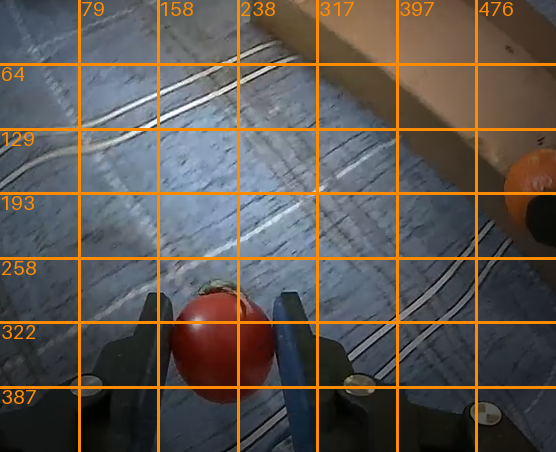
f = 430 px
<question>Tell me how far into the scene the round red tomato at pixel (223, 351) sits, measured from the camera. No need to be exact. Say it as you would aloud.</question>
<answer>Eleven centimetres.</answer>
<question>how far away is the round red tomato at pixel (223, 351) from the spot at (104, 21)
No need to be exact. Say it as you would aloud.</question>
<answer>Twenty-one centimetres.</answer>
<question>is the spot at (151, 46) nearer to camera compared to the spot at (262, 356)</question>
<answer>No.</answer>
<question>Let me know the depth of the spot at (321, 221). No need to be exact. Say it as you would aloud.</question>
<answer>Nineteen centimetres.</answer>
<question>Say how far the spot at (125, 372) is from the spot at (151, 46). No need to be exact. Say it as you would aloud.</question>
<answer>Nineteen centimetres.</answer>
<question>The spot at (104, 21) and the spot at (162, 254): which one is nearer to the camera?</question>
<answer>The spot at (162, 254).</answer>
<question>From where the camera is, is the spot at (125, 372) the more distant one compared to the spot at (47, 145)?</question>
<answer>No.</answer>
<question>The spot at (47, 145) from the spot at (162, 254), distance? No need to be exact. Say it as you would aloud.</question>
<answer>Eight centimetres.</answer>
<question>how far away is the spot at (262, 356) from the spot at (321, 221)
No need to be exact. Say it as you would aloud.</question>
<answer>Nine centimetres.</answer>
